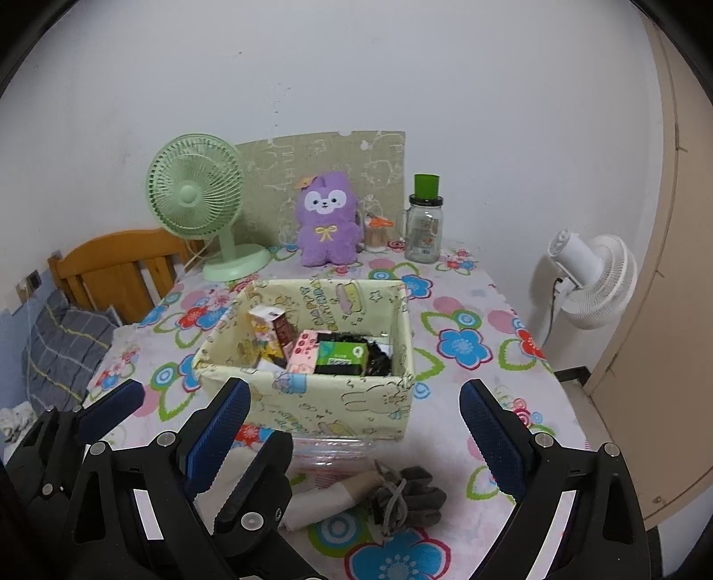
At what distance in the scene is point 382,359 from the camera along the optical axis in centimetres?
30.2

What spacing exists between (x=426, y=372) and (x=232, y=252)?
50.1cm

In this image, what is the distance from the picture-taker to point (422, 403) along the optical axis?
28.9cm

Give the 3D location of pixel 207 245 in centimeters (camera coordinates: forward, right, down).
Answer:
(70.3, -42.5, -17.6)

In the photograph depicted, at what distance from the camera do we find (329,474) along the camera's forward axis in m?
0.225

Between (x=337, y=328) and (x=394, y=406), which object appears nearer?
(x=394, y=406)

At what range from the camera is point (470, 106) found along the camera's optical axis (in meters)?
0.493

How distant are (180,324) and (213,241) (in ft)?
1.155

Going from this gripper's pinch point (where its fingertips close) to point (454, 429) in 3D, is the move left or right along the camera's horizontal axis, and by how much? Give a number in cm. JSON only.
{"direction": "right", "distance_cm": 10.5}

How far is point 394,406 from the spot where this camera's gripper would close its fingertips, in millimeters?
100

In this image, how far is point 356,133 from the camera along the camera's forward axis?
55.1cm

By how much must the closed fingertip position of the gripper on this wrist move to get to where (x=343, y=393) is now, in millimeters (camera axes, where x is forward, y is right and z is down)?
(75, -9, 31)

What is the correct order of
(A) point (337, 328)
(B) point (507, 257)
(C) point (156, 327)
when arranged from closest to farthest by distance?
(A) point (337, 328), (C) point (156, 327), (B) point (507, 257)

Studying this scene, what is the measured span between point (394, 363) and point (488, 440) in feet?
0.624

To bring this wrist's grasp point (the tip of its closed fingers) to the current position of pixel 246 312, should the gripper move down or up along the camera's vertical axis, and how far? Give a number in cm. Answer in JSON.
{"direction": "up", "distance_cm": 2.8}

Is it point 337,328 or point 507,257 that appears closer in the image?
point 337,328

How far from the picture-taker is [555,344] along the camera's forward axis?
0.915 metres

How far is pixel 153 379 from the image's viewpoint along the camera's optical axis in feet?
1.042

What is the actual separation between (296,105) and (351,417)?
2.118 feet

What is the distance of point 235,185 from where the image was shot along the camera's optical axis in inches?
17.17

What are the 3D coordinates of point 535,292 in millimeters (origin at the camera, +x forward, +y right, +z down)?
(778, 611, -43)

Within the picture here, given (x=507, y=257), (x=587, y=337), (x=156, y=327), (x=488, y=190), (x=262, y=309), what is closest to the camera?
(x=262, y=309)

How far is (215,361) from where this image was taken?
0.800 feet

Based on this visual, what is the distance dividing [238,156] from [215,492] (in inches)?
19.72

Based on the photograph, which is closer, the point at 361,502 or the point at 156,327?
the point at 361,502

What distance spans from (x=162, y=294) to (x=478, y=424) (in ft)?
3.161

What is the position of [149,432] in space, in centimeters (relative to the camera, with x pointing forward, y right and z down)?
(24.5, -25.5, 15.8)
